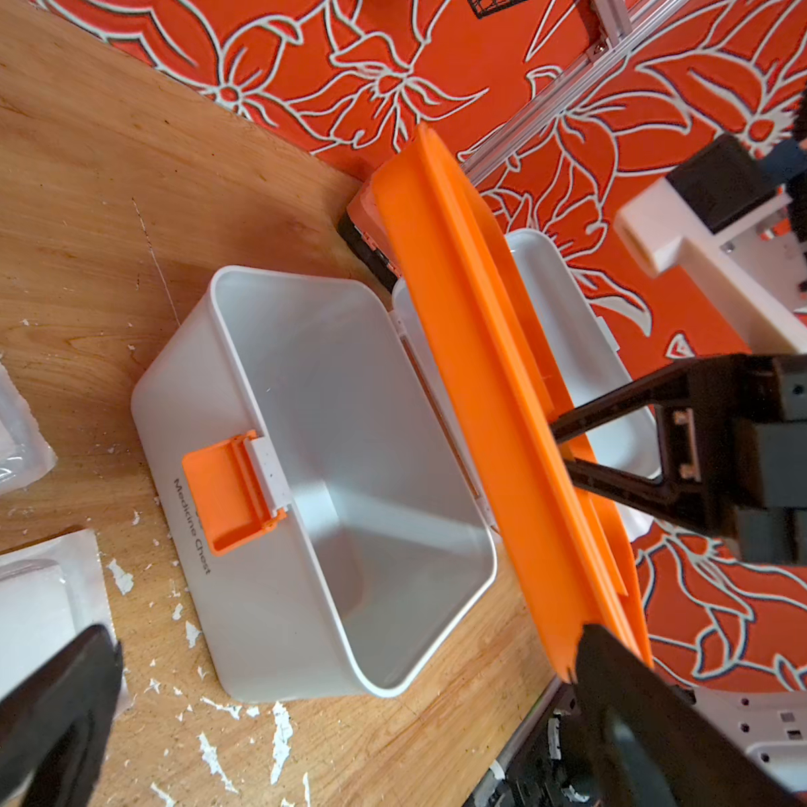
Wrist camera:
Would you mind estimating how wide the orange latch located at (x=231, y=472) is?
4.2 centimeters
